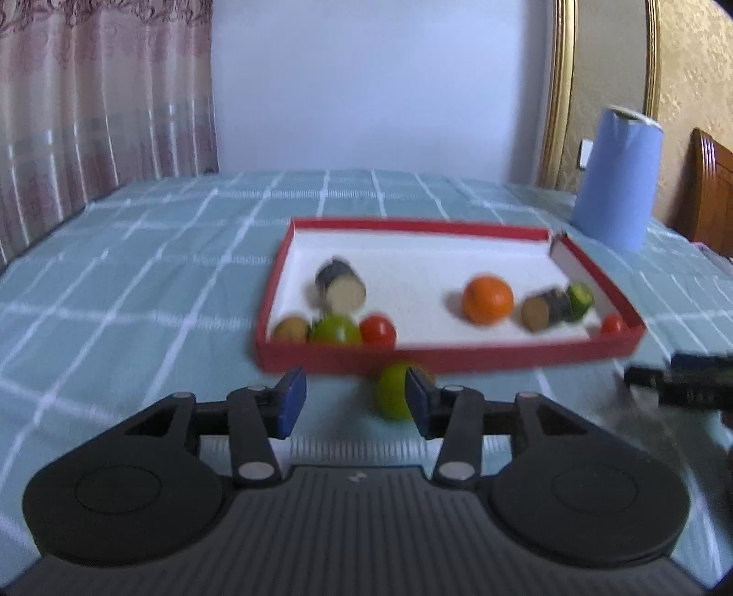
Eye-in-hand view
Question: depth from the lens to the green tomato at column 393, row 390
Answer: 17.7 centimetres

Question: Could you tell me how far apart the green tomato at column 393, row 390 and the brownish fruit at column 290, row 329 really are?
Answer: 7.9 centimetres

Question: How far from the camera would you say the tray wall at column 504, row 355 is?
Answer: 20.7 centimetres

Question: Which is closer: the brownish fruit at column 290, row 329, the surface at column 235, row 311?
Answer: the brownish fruit at column 290, row 329

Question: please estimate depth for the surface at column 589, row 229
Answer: 46.3 centimetres

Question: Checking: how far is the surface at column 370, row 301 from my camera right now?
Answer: 28.3 centimetres

